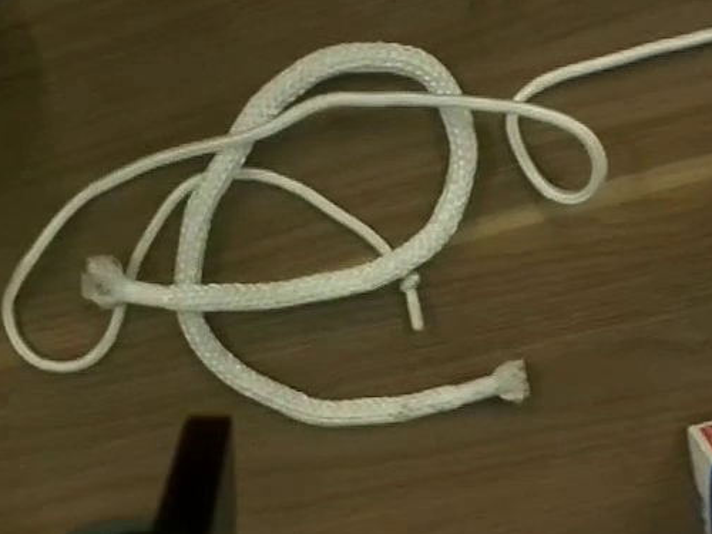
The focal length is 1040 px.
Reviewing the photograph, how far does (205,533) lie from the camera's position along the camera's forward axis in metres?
0.12

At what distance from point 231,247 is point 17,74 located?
0.440ft

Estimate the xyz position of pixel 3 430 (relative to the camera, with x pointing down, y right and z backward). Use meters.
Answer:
(0.091, -0.196, -0.571)

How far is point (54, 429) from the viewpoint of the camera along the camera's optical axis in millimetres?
571

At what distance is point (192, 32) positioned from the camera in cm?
50.2

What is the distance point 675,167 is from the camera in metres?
0.52

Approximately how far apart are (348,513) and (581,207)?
0.21 m

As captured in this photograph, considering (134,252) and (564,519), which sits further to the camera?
(564,519)

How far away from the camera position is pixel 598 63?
505 millimetres

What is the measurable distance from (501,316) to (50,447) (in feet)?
0.85

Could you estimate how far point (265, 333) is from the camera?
1.817 ft

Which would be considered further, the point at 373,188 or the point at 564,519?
the point at 564,519

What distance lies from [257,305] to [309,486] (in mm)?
117

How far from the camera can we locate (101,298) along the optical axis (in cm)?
53.0

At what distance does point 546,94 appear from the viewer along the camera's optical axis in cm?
51.3

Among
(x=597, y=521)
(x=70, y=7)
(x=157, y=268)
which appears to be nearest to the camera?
(x=70, y=7)

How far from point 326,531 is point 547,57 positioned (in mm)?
287

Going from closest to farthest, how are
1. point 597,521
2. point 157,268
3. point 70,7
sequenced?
point 70,7 < point 157,268 < point 597,521

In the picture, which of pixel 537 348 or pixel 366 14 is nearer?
pixel 366 14

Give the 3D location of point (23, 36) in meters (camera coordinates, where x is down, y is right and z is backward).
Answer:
(-0.111, -0.160, -0.503)

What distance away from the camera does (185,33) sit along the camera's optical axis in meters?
0.50

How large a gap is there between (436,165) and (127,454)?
23.5 centimetres

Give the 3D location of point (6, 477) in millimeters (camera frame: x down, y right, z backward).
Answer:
(119, -198, -580)
